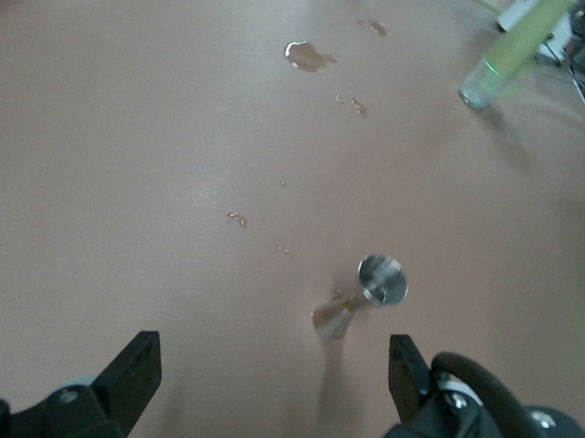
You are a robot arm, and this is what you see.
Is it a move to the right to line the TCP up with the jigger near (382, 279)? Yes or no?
Yes.
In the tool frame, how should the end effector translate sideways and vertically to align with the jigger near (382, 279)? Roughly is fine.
You'd move 8 centimeters right and 2 centimeters down.
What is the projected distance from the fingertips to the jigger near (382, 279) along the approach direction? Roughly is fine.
Around 18 centimeters to go.
